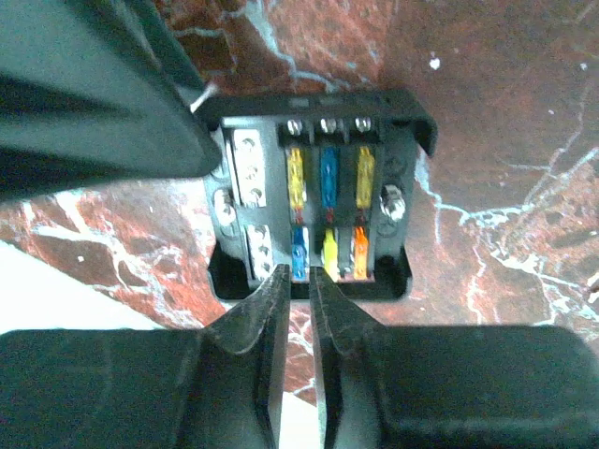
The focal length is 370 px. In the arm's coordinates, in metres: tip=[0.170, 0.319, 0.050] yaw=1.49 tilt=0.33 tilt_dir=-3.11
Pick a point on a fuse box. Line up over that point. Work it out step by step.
Fuse box: pixel (309, 191)
Where the gripper would land: (288, 264)
Offset right in the image: about 0.008 m
Offset up in the image: about 0.033 m
Image right, in the arm's axes = (cos(yaw), sin(yaw)) = (cos(1.49), sin(1.49)) = (0.081, 0.997)
Image up, in the arm's axes = (-sin(yaw), cos(yaw)) = (-0.997, 0.081)
Move = offset right * image right + offset up * image up = 0.008 * (0.081, 0.997) + 0.033 * (-0.997, 0.081) = (-0.032, 0.011) m
Goal = tip + move = (0.170, 0.319) + (-0.032, 0.011) = (0.138, 0.330) m
Distance to move = sqrt((-0.032)^2 + 0.011^2) = 0.034 m
Already lined up (within 0.02 m)? 0.034 >= 0.02, so no
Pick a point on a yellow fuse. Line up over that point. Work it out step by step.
Yellow fuse: pixel (367, 159)
Where the gripper would land: (288, 264)
Offset right in the image: about 0.028 m
Offset up in the image: about 0.046 m
Image right, in the arm's axes = (cos(yaw), sin(yaw)) = (cos(1.49), sin(1.49)) = (0.081, 0.997)
Image up, in the arm's axes = (-sin(yaw), cos(yaw)) = (-0.997, 0.081)
Move = offset right * image right + offset up * image up = 0.028 * (0.081, 0.997) + 0.046 * (-0.997, 0.081) = (-0.044, 0.032) m
Goal = tip + move = (0.170, 0.319) + (-0.044, 0.032) = (0.126, 0.351) m
Distance to move = sqrt((-0.044)^2 + 0.032^2) = 0.054 m
Already lined up (within 0.02 m)? 0.054 >= 0.02, so no
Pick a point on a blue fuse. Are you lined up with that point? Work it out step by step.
Blue fuse: pixel (329, 163)
Where the gripper would land: (288, 264)
Offset right in the image: about 0.015 m
Offset up in the image: about 0.044 m
Image right, in the arm's axes = (cos(yaw), sin(yaw)) = (cos(1.49), sin(1.49)) = (0.081, 0.997)
Image up, in the arm's axes = (-sin(yaw), cos(yaw)) = (-0.997, 0.081)
Move = offset right * image right + offset up * image up = 0.015 * (0.081, 0.997) + 0.044 * (-0.997, 0.081) = (-0.043, 0.019) m
Goal = tip + move = (0.170, 0.319) + (-0.043, 0.019) = (0.127, 0.338) m
Distance to move = sqrt((-0.043)^2 + 0.019^2) = 0.047 m
Lined up (within 0.02 m)? 0.047 >= 0.02, so no
